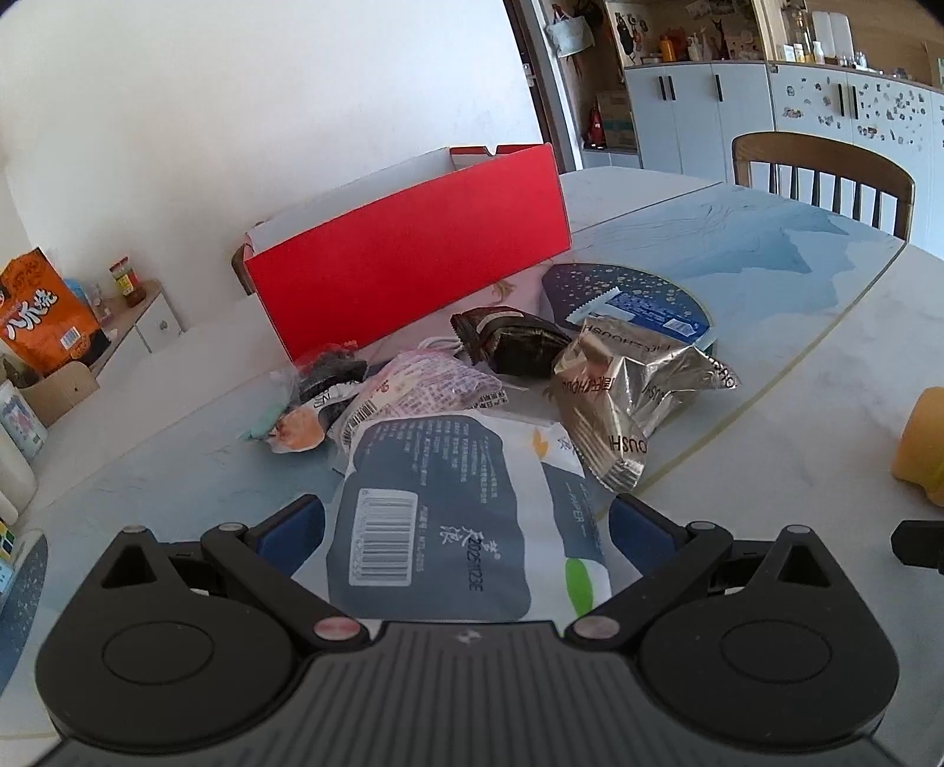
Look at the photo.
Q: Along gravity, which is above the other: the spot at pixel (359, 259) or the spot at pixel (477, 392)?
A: the spot at pixel (359, 259)
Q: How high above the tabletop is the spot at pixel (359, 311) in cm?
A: approximately 3.1 cm
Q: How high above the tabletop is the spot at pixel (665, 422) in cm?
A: approximately 0.0 cm
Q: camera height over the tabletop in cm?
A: approximately 15.8 cm
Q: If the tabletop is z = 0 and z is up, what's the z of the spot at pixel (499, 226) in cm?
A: approximately 4.9 cm
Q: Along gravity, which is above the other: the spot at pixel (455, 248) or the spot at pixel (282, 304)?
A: the spot at pixel (282, 304)
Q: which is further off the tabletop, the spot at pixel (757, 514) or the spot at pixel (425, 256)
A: the spot at pixel (425, 256)
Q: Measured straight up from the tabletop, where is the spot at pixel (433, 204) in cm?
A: approximately 8.9 cm
